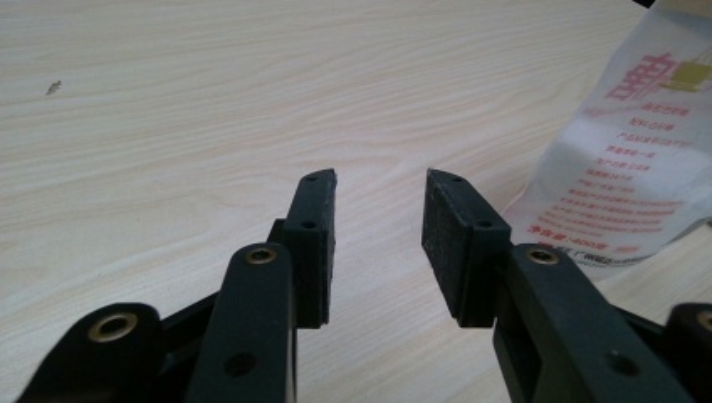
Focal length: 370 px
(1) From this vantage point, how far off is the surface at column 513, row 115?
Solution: The surface at column 513, row 115 sits about 29.7 centimeters away.
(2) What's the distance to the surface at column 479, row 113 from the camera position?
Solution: 29.1 centimeters from the camera.
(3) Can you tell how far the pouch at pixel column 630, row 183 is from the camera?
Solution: Approximately 13.9 centimeters.
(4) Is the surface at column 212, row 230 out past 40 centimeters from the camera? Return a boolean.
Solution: False
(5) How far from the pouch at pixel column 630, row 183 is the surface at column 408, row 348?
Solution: About 11.4 centimeters.
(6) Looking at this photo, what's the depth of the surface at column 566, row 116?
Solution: I'd say 30.8 centimeters.
